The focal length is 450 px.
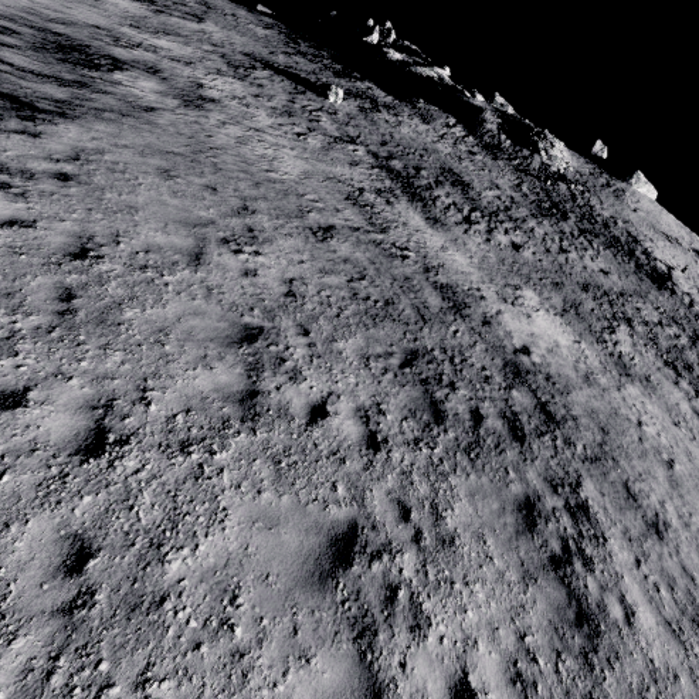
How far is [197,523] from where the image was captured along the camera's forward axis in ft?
15.6

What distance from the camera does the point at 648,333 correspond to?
79.9 feet

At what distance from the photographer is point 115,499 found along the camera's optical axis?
14.9ft

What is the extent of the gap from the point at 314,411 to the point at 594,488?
6.71 m

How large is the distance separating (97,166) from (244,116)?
13.4 meters

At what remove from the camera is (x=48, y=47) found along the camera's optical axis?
1604 cm

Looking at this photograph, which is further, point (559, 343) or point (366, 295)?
point (559, 343)

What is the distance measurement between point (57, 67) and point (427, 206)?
16926mm

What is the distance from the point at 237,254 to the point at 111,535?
725 cm

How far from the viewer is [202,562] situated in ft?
14.6

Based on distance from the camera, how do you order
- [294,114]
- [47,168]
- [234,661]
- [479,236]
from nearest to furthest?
[234,661]
[47,168]
[479,236]
[294,114]

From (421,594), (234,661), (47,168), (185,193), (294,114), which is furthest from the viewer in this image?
(294,114)

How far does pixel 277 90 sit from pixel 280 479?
30761 mm

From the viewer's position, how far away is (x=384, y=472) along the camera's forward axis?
6.97 metres

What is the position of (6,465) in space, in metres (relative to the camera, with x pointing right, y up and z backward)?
(-3.30, -1.12, -4.27)

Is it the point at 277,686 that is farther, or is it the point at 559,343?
the point at 559,343

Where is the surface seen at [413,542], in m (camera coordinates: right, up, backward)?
(0.86, -2.61, -6.10)

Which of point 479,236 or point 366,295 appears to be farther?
point 479,236

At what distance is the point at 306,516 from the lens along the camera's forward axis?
18.2 feet

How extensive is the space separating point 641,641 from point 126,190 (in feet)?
41.7

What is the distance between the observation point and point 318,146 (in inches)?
944

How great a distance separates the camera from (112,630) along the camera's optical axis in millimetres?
3637

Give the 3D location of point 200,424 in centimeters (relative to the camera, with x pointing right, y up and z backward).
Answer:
(-196, -99, -589)
